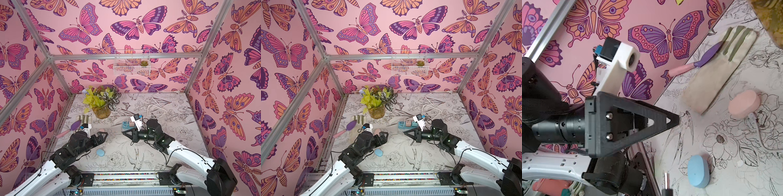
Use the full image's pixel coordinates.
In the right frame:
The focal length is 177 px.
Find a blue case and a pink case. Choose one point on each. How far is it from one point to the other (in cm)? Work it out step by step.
Blue case: at (700, 171), depth: about 34.0 cm
Pink case: at (744, 104), depth: about 34.1 cm
Gap across the image: about 14.6 cm
Depth gap = 34.1 - 34.0 = 0.1 cm
Distance = sqrt(gap across the image^2 + depth gap^2) = sqrt(14.6^2 + 0.1^2) = 14.6 cm
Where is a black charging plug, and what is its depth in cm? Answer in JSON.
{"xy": [666, 191], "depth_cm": 9.4}
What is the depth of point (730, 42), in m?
0.490
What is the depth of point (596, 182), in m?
0.375
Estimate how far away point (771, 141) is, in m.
0.297
